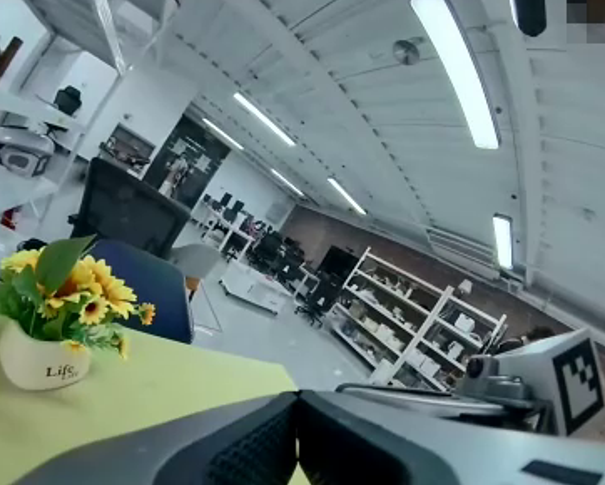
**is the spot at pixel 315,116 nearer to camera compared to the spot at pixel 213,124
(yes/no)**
yes

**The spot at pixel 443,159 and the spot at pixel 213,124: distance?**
Around 358 centimeters.

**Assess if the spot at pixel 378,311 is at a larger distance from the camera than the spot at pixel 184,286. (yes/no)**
yes

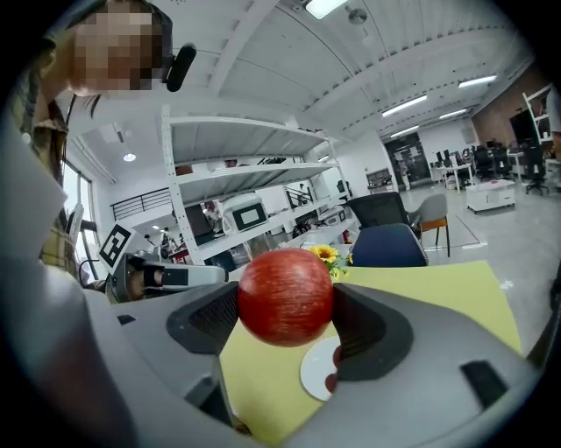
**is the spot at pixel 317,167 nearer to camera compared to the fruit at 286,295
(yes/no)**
no

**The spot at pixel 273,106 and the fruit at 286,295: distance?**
Around 251 centimeters.

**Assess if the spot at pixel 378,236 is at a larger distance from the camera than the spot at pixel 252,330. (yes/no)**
yes

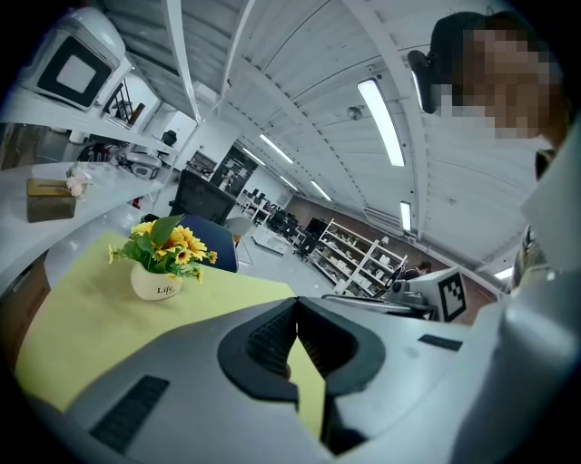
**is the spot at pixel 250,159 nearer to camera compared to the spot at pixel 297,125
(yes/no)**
no

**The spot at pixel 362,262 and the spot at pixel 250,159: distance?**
Around 458 centimeters.

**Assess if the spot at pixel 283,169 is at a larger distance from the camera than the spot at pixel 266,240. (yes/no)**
yes

